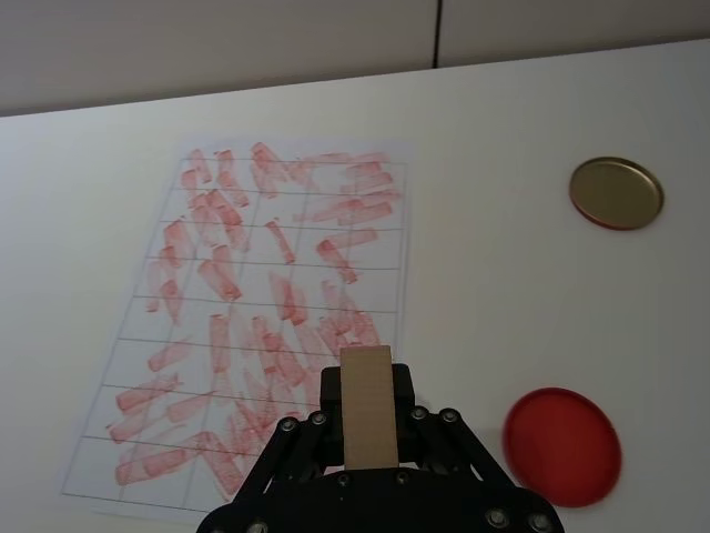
(1) open gripper how much for the brass-coloured disc?
(A) 6.6 cm
(B) 12.0 cm
Solution: (A) 6.6 cm
